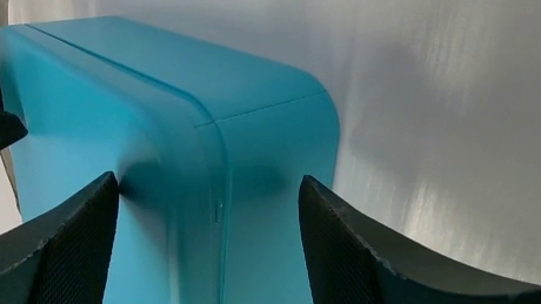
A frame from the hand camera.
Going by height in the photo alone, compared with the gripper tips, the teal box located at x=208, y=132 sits higher.
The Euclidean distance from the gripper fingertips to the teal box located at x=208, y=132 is 0.028 meters.
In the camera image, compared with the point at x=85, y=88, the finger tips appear lower.
